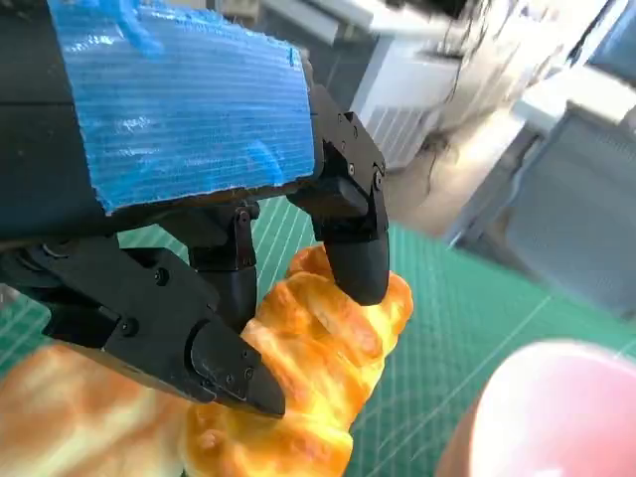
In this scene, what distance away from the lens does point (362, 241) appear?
5.29 inches

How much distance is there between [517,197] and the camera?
96.3 cm

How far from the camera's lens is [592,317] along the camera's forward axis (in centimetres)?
41.0

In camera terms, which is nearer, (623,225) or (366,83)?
(623,225)

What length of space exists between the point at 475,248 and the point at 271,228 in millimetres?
888

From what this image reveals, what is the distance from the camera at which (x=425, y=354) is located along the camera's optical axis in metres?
0.284

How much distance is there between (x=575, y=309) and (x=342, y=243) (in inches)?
15.27

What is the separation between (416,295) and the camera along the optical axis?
1.083ft

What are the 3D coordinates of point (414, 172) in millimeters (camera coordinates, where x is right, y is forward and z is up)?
(535, 2122, 373)

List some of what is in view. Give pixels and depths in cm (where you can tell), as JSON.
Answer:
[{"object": "loaf", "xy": [309, 382]}, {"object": "bowl", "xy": [556, 411], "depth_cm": 19.9}]

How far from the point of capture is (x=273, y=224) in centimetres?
33.1

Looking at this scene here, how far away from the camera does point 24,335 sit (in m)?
0.193

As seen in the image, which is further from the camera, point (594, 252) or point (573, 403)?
point (594, 252)

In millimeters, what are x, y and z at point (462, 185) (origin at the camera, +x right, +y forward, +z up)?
(833, 2221, 318)

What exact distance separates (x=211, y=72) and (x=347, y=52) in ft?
4.545

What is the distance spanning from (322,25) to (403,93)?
515 mm

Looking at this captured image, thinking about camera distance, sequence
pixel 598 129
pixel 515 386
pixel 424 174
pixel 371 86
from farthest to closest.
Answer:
1. pixel 424 174
2. pixel 371 86
3. pixel 598 129
4. pixel 515 386

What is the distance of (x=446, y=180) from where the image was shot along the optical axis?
2.190 metres
